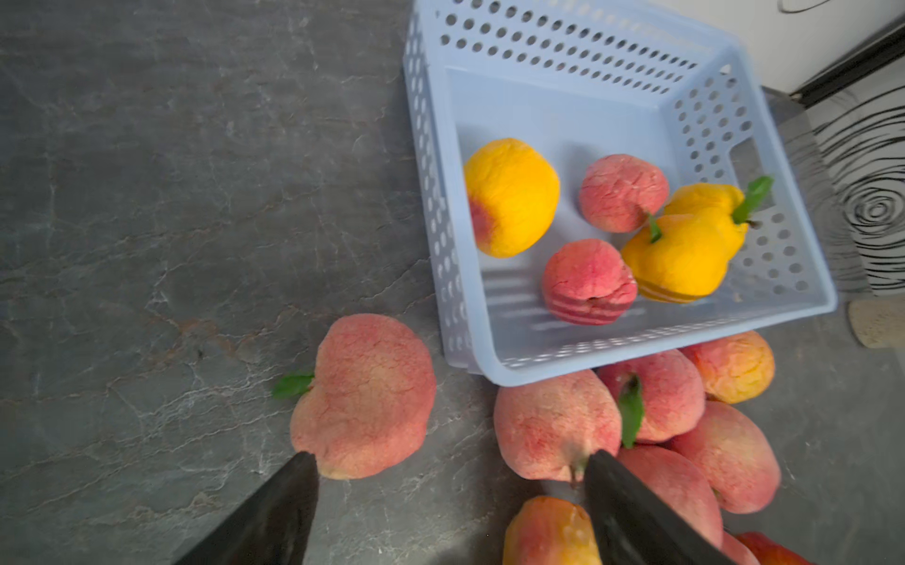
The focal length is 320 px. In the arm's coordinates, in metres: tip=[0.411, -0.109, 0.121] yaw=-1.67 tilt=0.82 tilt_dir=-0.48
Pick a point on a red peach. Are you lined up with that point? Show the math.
Red peach: at (363, 410)
Where the gripper would land if lowered straight down: (404, 435)
Offset right in the picture ≈ -0.019 m
Offset up in the picture ≈ 0.010 m
Picture right, in the arm's axes = (cos(yaw), sin(yaw)) = (cos(-1.67), sin(-1.67)) = (-0.099, -0.995)
Picture up, in the arm's axes = (-sin(yaw), cos(yaw)) = (0.995, -0.099)
Move = offset right × picture right + offset up × picture up = -0.019 × (-0.099, -0.995) + 0.010 × (0.995, -0.099) = (0.012, 0.018) m
Target = tip + move = (0.411, -0.109) + (0.012, 0.018) = (0.423, -0.091) m
Distance to move = √(0.012² + 0.018²) = 0.022 m
Lined up (within 0.02 m)? 0.022 ≥ 0.02, so no
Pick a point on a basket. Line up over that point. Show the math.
Basket: at (592, 79)
Where the gripper would land if lowered straight down: (404, 435)
Offset right in the picture ≈ 0.187 m
Offset up in the picture ≈ 0.293 m
Picture right, in the arm's axes = (cos(yaw), sin(yaw)) = (cos(-1.67), sin(-1.67)) = (-0.099, -0.995)
Picture up, in the arm's axes = (-sin(yaw), cos(yaw)) = (0.995, -0.099)
Move = offset right × picture right + offset up × picture up = 0.187 × (-0.099, -0.995) + 0.293 × (0.995, -0.099) = (0.273, -0.215) m
Target = tip + move = (0.411, -0.109) + (0.273, -0.215) = (0.684, -0.324) m
Distance to move = √(0.273² + (-0.215)²) = 0.347 m
Lined up before moving (within 0.02 m)? 0.347 ≥ 0.02, so no
